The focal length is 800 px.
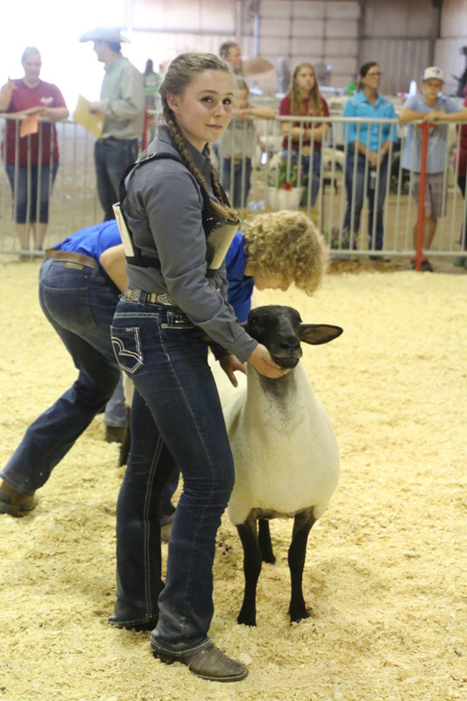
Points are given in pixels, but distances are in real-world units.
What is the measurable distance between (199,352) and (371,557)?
142 centimetres

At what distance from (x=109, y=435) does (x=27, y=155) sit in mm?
5026

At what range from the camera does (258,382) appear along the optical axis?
8.80 feet

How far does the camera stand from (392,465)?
13.8ft

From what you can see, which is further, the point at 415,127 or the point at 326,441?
the point at 415,127

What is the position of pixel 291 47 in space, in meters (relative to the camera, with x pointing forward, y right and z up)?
(23.64, 1.70, 8.90)

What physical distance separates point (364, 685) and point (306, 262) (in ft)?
4.67

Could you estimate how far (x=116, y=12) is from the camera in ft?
77.0

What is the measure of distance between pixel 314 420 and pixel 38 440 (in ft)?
4.34

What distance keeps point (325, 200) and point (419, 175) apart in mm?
2787

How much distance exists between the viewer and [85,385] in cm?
342

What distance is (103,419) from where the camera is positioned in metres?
4.56

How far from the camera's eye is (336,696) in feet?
7.80

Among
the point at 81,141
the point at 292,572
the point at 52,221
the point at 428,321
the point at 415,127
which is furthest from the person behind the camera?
the point at 81,141

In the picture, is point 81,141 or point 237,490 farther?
point 81,141

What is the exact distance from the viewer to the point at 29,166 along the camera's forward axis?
27.9 feet

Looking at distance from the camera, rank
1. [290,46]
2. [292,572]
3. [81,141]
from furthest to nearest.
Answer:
[290,46], [81,141], [292,572]

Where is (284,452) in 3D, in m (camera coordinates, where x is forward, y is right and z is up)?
(2.65, 0.17, -0.34)

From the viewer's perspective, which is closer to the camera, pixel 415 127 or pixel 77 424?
pixel 77 424

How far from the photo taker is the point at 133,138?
7.98 m

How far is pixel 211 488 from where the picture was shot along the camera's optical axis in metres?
2.35

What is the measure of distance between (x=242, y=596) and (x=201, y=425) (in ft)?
3.30

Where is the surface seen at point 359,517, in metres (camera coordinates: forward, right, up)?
(3.65, 0.57, -0.76)
